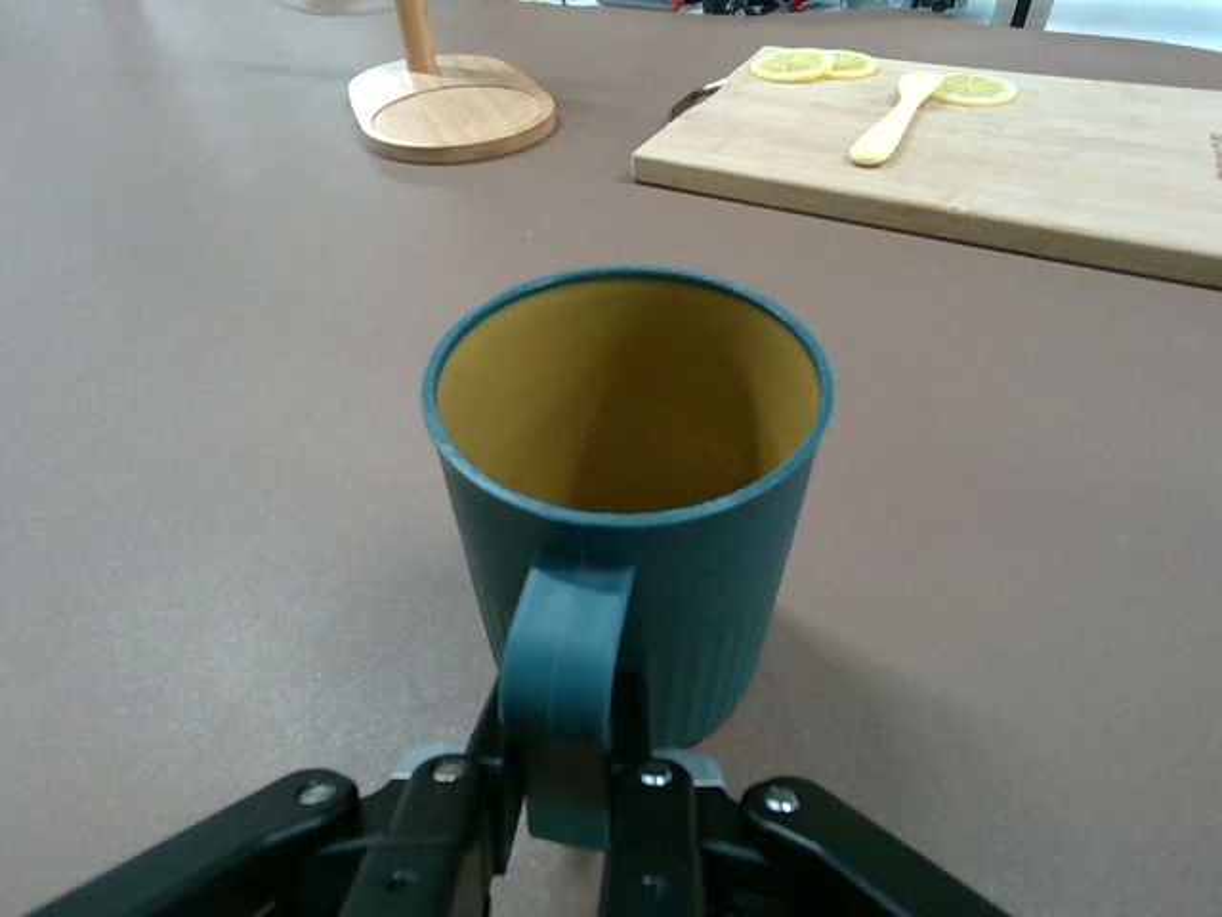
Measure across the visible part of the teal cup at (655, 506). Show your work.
Physical size ≈ 11.2 cm
Edges: (595, 270), (712, 728)
Size in pixels = √((712 − 595)² + (728 − 270)²) = 473 px
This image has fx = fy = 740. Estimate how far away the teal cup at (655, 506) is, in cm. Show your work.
Distance = focal length × physical size ÷ size in pixels = 740 × 11.2 ÷ 473 = 17.5 cm
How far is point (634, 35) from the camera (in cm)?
68.3
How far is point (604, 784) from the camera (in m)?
0.12
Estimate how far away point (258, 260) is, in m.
0.40
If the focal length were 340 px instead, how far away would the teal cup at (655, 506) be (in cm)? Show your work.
Distance = focal length × physical size ÷ size in pixels = 340 × 11.2 ÷ 473 = 8.1 cm
